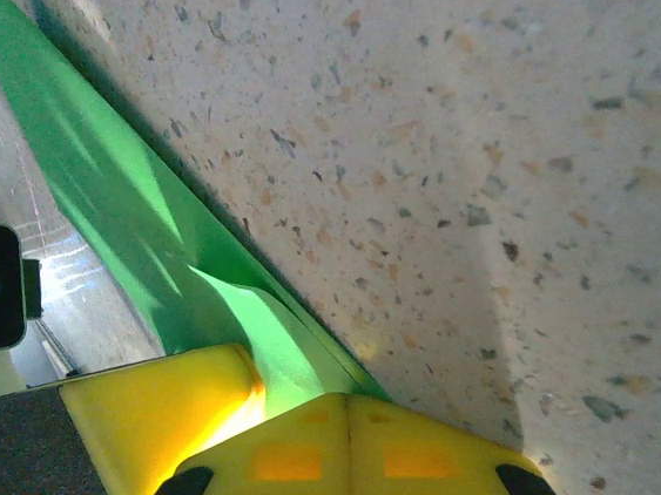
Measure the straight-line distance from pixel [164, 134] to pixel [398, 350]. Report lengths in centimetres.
7.7 centimetres

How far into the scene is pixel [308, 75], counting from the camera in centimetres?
6.8 centimetres

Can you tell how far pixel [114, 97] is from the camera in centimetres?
12.7 centimetres

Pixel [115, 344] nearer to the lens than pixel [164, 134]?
no

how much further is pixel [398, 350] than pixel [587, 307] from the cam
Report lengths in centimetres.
2.7 centimetres

